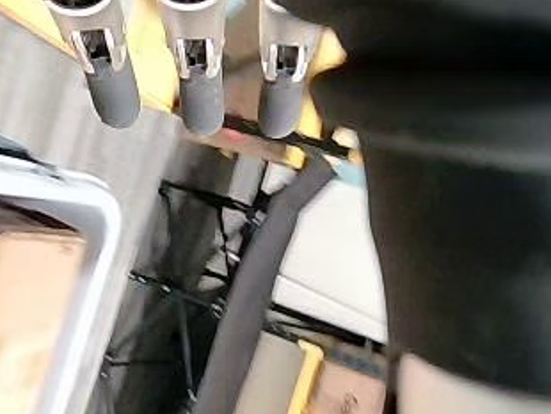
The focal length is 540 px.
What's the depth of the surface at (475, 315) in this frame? around 6.4 centimetres
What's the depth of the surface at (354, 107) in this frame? around 6.5 centimetres
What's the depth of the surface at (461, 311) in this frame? around 6.5 centimetres
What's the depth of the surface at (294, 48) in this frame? around 12.8 centimetres
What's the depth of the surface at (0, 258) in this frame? around 37.8 centimetres
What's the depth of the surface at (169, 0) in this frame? around 12.7 centimetres
